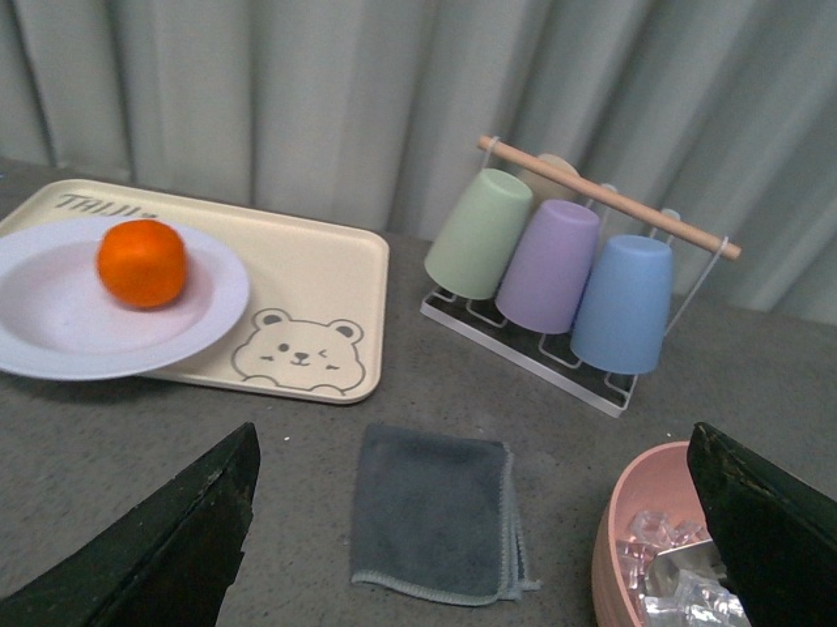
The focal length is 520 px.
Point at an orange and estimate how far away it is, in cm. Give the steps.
Location: (141, 261)
Endpoints: (141, 220), (141, 310)
Size in the image = 310 - 220 = 90 px
Physical size ≈ 7.9 cm
Depth = focal length × physical size / size in the image = 520 × 7.9 / 90 = 45.6 cm
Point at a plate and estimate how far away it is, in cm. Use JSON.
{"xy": [52, 328], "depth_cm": 43.7}
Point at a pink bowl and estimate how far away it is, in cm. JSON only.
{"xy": [654, 550], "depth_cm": 34.4}
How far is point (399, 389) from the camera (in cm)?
47.4
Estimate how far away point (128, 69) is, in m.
0.573
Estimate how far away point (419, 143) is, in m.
0.641
